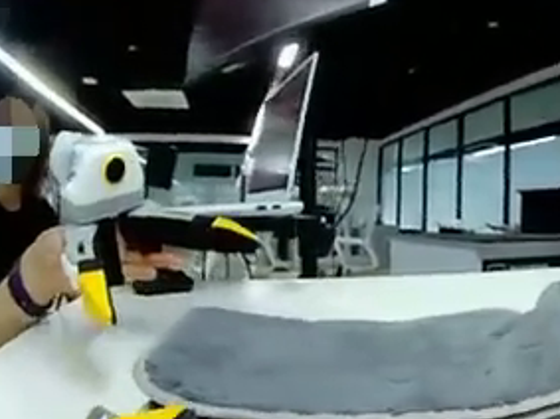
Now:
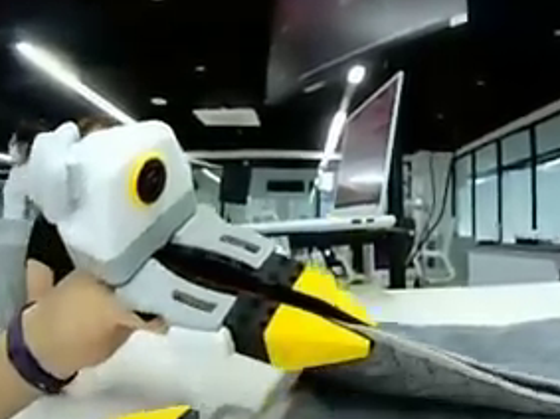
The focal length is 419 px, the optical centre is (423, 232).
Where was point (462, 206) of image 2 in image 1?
[387, 194]
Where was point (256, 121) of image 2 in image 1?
[185, 104]
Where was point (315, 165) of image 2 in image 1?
[242, 149]
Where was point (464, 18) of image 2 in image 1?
out of view
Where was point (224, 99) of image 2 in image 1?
[151, 80]
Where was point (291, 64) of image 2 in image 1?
[212, 44]
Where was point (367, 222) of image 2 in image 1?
[272, 208]
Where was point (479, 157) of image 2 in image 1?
[407, 145]
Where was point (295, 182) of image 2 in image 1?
[222, 167]
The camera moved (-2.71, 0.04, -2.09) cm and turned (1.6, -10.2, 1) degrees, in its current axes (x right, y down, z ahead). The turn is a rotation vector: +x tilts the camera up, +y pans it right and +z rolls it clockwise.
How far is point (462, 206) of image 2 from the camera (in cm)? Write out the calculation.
Same point in image 1: (387, 194)
Lens distortion: small
Without the rotation = (387, 194) rotated by (-1.6, 10.2, -1) degrees = (461, 206)
Disparity in x = 461 - 462 = -1 px, too small to triangulate
Depth by eye ~ 578.1 cm
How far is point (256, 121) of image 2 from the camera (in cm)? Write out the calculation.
Same point in image 1: (185, 104)
Lens distortion: too large to triangulate
Depth by eye ~ 521.0 cm
